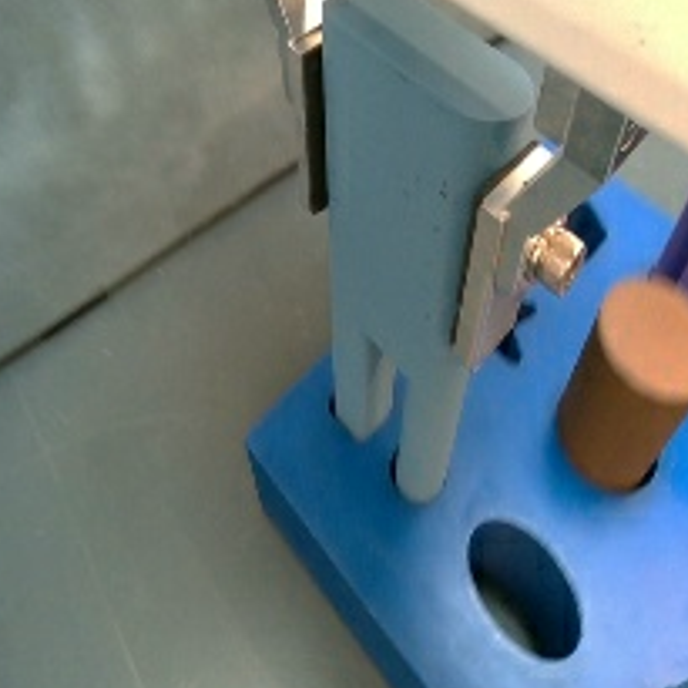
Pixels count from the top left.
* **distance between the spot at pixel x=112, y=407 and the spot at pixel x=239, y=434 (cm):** 7.1
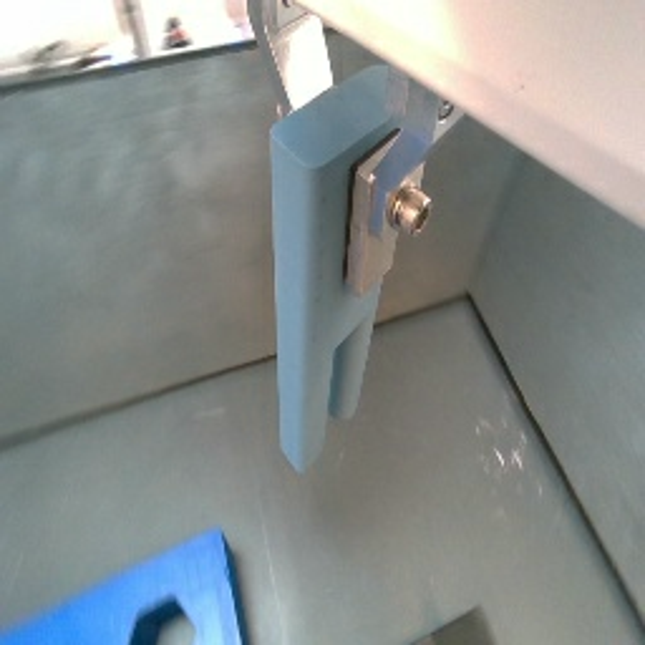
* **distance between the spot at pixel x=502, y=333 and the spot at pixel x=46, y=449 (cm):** 43.1
